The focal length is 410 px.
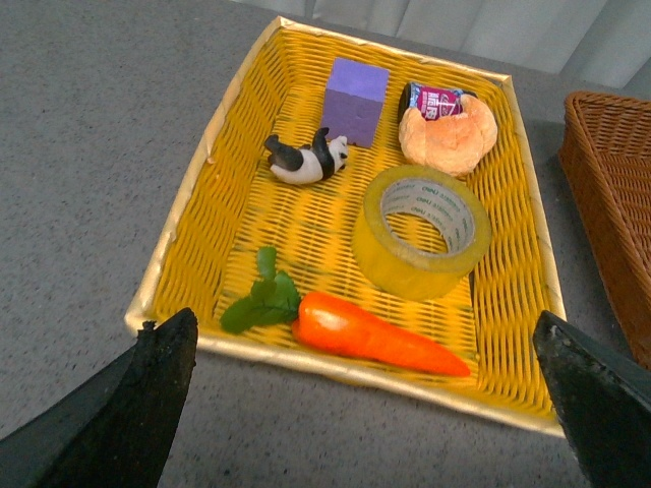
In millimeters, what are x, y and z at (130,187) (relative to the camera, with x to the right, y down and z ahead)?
(-172, -56, 359)

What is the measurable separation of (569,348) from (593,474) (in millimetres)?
25

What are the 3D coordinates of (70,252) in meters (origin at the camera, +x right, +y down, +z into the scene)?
(-0.199, 0.002, 0.315)

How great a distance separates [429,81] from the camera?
0.464 metres

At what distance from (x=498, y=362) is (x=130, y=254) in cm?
29.9

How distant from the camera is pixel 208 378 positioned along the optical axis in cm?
28.2

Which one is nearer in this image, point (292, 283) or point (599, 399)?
point (599, 399)

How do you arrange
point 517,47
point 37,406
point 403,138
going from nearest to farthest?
point 37,406, point 403,138, point 517,47

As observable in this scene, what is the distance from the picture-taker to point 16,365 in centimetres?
26.5

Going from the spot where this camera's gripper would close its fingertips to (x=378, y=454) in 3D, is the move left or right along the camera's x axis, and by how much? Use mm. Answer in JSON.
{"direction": "right", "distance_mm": 26}

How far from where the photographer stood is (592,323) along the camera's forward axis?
1.192 ft

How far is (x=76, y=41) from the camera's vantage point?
0.457 meters

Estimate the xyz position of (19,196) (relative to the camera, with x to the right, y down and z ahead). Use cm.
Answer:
(-25.4, -4.4, 33.5)

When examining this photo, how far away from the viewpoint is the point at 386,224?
1.040 feet

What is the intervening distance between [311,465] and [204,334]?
115 mm

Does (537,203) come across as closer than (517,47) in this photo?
Yes

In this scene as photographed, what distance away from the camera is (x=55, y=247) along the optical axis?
1.035 ft

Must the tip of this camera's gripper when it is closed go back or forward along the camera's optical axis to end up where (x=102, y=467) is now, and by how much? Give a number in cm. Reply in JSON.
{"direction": "back", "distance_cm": 3.7}

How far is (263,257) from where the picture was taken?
1.029 ft

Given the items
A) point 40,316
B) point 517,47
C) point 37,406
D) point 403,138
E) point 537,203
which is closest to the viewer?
point 37,406

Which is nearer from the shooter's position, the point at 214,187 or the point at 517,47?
the point at 214,187

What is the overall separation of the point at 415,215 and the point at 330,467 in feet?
0.767

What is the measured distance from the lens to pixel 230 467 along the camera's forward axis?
0.255m

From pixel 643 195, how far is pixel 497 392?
0.338 m

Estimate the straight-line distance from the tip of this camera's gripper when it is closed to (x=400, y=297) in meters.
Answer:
0.243

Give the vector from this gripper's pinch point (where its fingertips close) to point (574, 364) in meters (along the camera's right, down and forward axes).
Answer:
(0.043, 0.006, -0.016)

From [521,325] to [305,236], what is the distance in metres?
0.186
